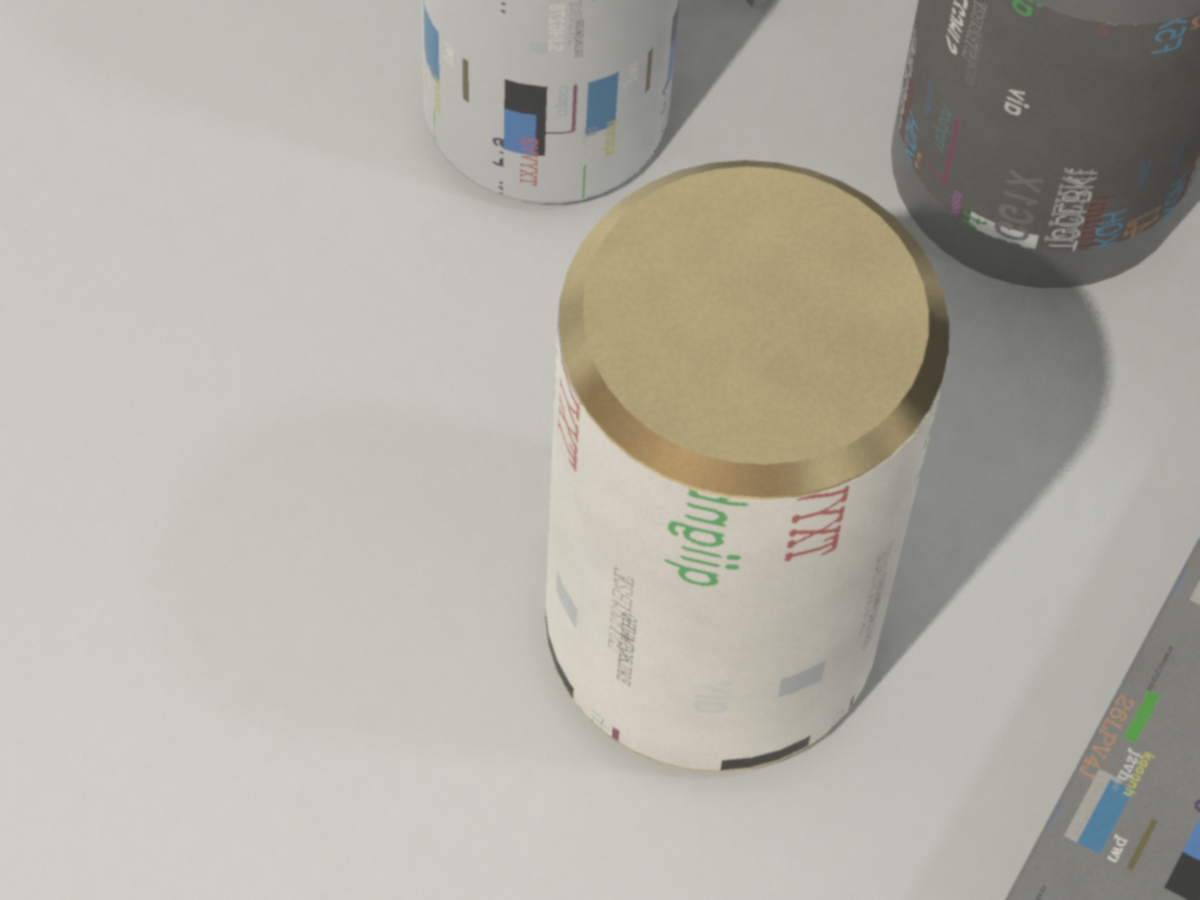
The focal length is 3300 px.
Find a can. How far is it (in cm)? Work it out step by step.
Pixel: (735, 457)
Opposite edges: (552, 457), (919, 474)
Apparent size = sqrt((919 - 552)^2 + (474 - 457)^2) = 367 px
True size: about 6.4 cm
Distance from the camera = focal length * true size / apparent size = 3300 * 6.4 / 367 = 57.5 cm
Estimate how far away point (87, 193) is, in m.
0.703
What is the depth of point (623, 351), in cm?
54.7
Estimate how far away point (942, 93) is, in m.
0.665
